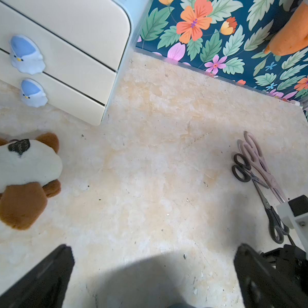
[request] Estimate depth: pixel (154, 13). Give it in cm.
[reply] 33.6 cm.
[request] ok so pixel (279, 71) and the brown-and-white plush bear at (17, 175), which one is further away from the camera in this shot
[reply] Pixel (279, 71).
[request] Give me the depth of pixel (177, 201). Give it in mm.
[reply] 285 mm.
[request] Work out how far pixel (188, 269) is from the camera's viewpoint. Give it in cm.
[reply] 25.6 cm.
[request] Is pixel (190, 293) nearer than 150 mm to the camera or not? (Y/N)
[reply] N.
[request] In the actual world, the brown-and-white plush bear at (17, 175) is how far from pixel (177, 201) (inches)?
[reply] 8.4 in.
